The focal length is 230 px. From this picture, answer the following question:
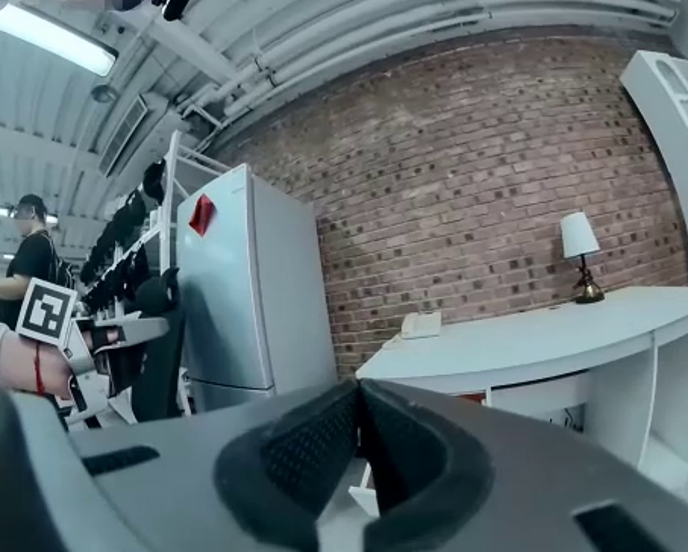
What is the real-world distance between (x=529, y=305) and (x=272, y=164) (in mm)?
1817

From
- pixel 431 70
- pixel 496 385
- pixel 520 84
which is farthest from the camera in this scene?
pixel 431 70

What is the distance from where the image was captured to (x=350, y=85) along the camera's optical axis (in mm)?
1310

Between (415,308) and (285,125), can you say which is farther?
(285,125)

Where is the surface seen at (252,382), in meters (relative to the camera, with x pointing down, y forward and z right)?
(0.373, 0.741, -0.322)

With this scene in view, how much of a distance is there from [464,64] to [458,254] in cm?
122.5

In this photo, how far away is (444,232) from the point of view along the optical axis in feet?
3.47

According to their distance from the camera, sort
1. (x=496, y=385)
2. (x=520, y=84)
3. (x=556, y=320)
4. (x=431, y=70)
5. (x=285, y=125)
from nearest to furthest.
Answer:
(x=496, y=385) < (x=556, y=320) < (x=520, y=84) < (x=431, y=70) < (x=285, y=125)

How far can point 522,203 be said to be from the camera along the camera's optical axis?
899 millimetres

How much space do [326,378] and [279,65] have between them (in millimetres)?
1993

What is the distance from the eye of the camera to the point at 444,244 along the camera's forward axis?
3.469 feet

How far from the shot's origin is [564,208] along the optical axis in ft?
2.64

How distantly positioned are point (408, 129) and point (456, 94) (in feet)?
1.23

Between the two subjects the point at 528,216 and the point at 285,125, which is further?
the point at 285,125

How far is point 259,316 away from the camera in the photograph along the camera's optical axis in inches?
30.42

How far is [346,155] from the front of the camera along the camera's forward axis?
1.30 m

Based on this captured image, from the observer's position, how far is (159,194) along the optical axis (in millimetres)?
969

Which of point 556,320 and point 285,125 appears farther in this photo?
point 285,125

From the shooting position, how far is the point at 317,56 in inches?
44.39

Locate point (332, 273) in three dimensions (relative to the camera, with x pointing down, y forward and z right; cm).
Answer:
(-1.3, 130.6, -6.5)

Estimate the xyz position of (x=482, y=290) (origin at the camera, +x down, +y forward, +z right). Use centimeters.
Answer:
(7.2, 97.6, 65.4)

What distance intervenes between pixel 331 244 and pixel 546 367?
1.13 meters

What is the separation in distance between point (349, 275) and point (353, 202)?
41.6 centimetres
